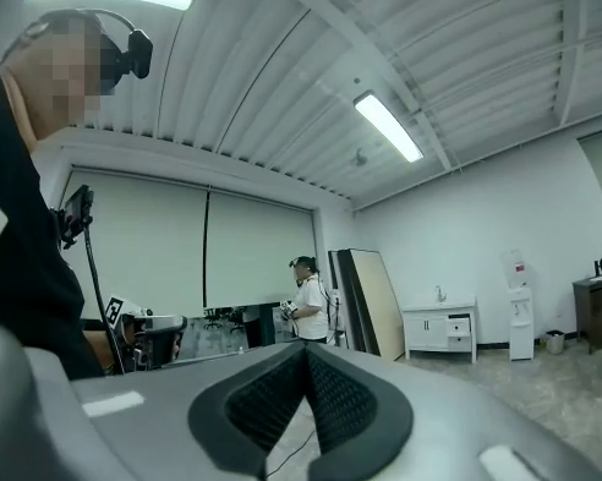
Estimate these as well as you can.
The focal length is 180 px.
Estimate depth: the point at [197, 103]. I need it in centimetres. Roughly is fine. Reply in plain English.
Looks like 146 cm.
camera to the point at [204, 135] longer than camera to the point at [319, 92]? Write 1 for yes and 0 for no.
1
What is the true 3D distance from the point at [181, 152] to the point at [197, 103], in centimetres? Roughly is fine. Reply in plain English.
Around 69 cm.
I want to know how far the point at [315, 283] is from the camera. I need it in centimetres. Roughly is fine. Reply in plain English.
193 cm or so.
Work out how far the point at [319, 92] is from the point at [204, 135]. I need it in centimetres. Roughly is fine. Reply in plain English.
Roughly 134 cm.
Depth estimate for the point at [181, 152], please. I need it in centimetres. Roughly is fine. Reply in plain English.
The camera is 193 cm from the point at [181, 152].
Let me know the depth of the point at [379, 207]. I need it in centimetres. Roughly is fine. Reply in plain English.
Estimated at 351 cm.
